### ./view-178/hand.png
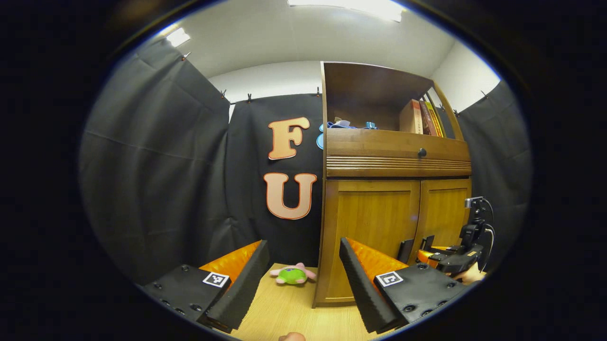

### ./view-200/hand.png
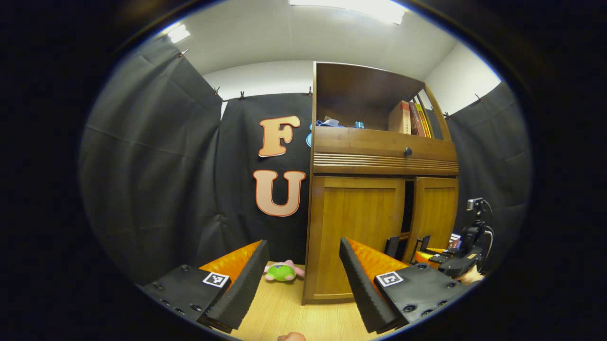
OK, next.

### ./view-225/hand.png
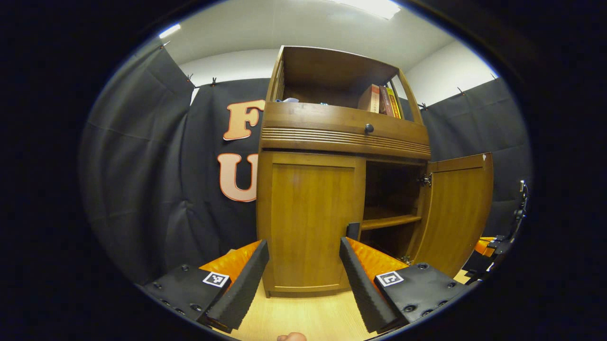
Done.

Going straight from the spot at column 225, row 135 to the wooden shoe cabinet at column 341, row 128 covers 0.758 meters.
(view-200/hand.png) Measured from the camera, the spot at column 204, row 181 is 0.772 meters away.
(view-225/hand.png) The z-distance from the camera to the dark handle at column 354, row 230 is 0.349 meters.
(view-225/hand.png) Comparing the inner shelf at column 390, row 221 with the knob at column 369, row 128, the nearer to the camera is the knob.
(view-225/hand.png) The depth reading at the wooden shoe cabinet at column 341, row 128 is 0.369 meters.
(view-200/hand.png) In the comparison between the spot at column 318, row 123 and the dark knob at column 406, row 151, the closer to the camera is the dark knob at column 406, row 151.
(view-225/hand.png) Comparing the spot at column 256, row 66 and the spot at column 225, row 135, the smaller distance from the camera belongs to the spot at column 225, row 135.
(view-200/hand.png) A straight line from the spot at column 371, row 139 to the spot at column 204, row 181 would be 0.889 meters long.
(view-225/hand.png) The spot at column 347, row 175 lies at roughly 0.366 meters from the camera.
